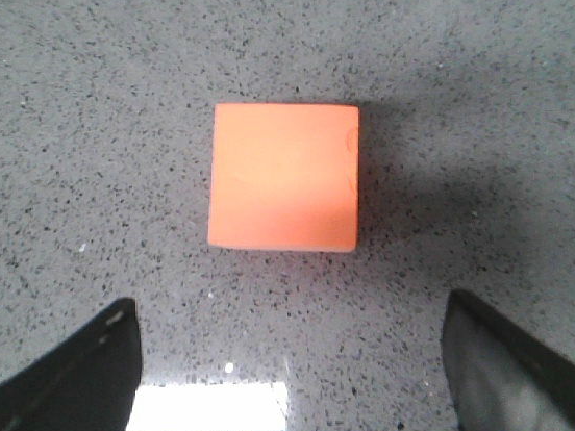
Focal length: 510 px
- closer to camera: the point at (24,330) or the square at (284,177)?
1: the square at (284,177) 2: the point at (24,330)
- 1
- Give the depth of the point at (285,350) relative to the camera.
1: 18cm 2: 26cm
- 2
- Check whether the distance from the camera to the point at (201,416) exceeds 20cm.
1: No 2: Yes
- 2
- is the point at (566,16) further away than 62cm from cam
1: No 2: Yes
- 1
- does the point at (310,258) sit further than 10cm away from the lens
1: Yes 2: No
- 1
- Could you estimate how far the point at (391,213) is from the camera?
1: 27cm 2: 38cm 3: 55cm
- 1
